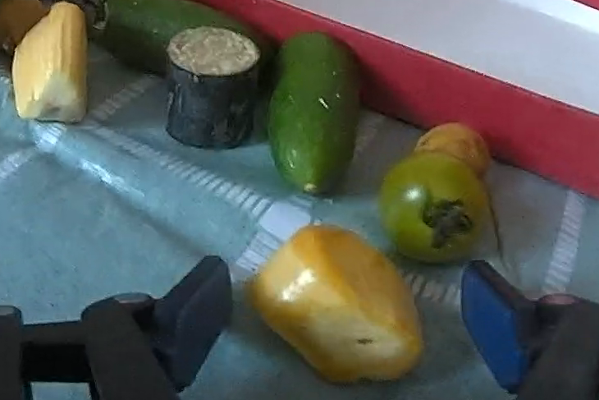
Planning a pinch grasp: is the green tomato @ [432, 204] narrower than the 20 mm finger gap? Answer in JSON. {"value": false}
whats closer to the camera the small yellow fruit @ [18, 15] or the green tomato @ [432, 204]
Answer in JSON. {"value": "green tomato"}
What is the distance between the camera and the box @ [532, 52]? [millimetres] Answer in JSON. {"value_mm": 332}
